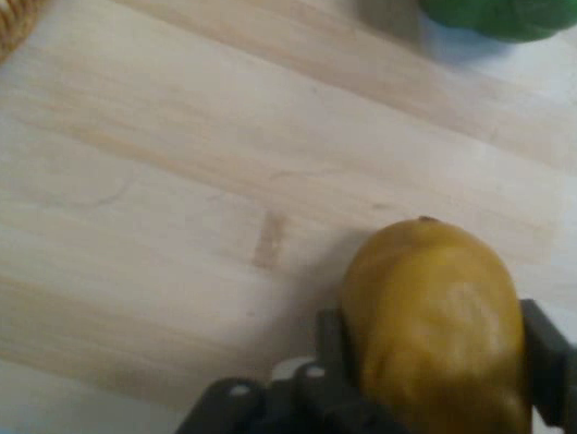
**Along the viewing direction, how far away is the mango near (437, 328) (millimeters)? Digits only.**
160

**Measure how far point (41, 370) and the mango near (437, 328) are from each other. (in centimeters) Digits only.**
12.3

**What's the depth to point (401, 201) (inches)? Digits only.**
9.1

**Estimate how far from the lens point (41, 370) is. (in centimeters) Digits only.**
20.6

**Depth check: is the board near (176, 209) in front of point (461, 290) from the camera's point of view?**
Nope

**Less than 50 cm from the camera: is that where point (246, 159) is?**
Yep

